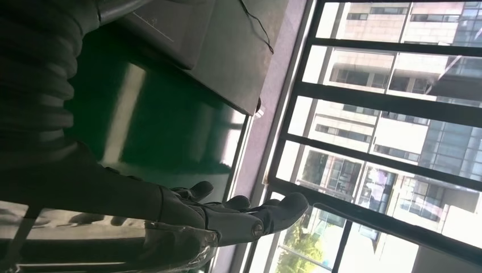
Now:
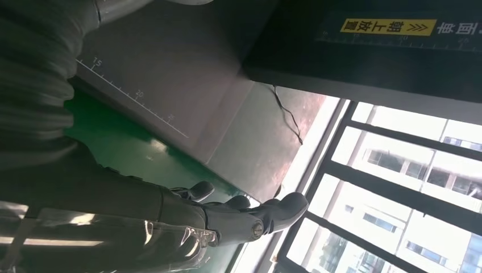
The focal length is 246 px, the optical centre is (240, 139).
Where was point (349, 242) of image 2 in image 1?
[329, 152]
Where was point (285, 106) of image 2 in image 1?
[251, 13]
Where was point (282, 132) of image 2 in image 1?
[253, 42]
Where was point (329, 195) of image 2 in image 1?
[305, 115]
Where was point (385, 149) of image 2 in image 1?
[350, 64]
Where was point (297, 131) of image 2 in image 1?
[267, 39]
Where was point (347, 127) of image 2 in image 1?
[313, 46]
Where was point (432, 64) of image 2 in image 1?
out of view
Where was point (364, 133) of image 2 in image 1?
[330, 49]
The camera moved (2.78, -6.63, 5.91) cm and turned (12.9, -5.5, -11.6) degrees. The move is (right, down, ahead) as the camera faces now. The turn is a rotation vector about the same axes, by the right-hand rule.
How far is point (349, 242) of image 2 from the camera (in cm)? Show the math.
Match in image 1: (329, 152)
Lens distortion: small
With the camera's turn undone = (329, 152) rotated by (-12.9, 5.5, 11.6) degrees = (351, 233)
Disparity in y = 233 - 242 = -9 px, too small to triangulate
Depth ~ 213.3 cm
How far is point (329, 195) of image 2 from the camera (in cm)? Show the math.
Match in image 1: (305, 115)
Lens distortion: small
With the camera's turn undone = (305, 115) rotated by (-12.9, 5.5, 11.6) degrees = (330, 187)
Disparity in y = 187 - 195 = -8 px, too small to triangulate
Depth ~ 239.2 cm
